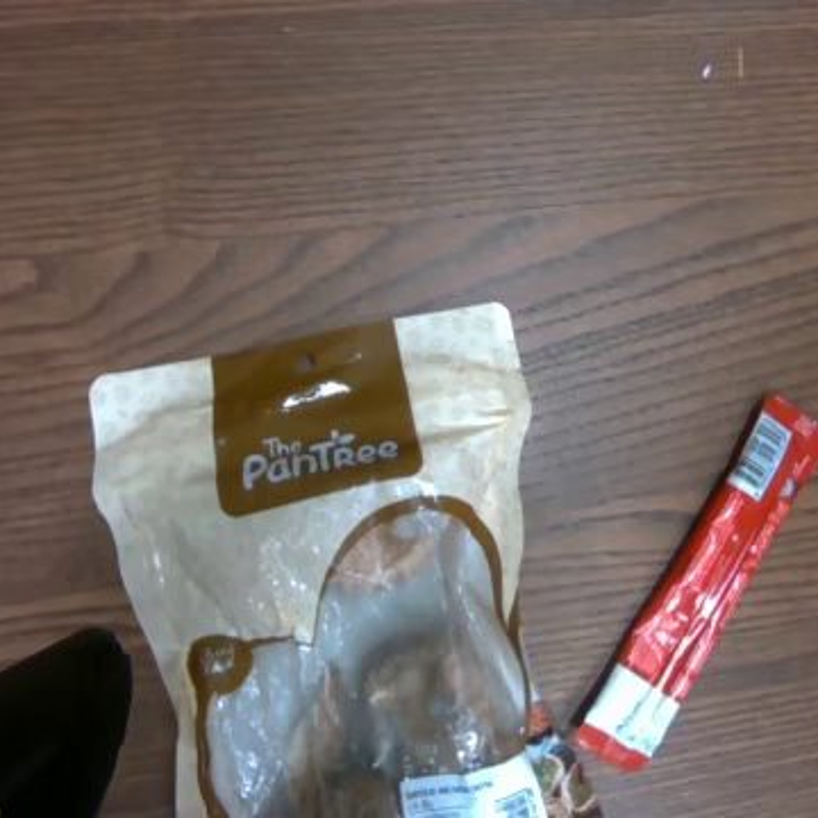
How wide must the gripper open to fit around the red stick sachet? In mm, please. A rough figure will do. 29
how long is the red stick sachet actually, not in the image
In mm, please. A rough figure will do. 156
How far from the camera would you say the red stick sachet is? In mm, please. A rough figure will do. 286
